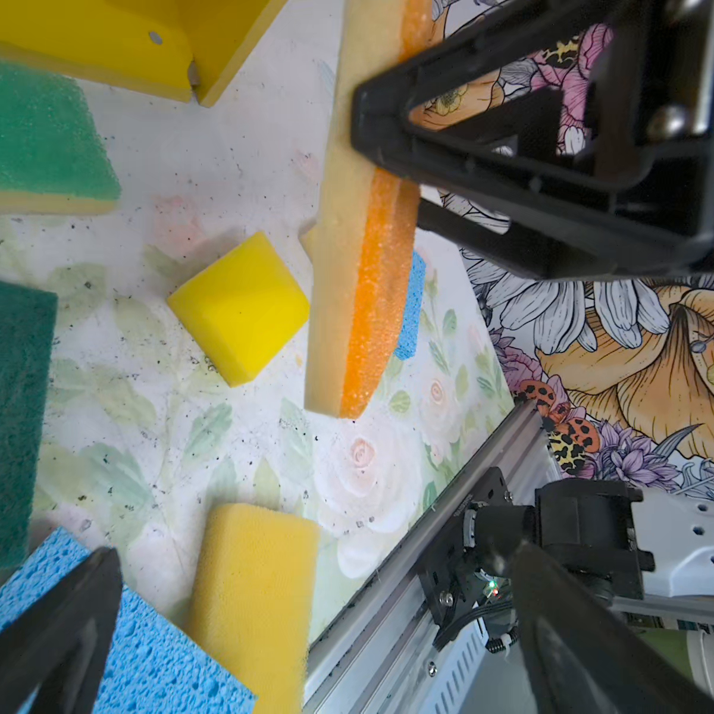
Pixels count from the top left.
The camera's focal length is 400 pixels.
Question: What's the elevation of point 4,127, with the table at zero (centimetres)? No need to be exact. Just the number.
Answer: 3

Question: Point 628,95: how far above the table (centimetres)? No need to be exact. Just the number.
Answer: 24

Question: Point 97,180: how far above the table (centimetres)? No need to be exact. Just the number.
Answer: 2

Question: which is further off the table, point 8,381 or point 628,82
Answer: point 628,82

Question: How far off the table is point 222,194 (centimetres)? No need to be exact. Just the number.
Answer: 0

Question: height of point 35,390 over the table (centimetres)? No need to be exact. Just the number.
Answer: 2

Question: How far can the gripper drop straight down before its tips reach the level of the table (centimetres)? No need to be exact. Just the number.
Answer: 16

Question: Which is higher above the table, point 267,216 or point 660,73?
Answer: point 660,73

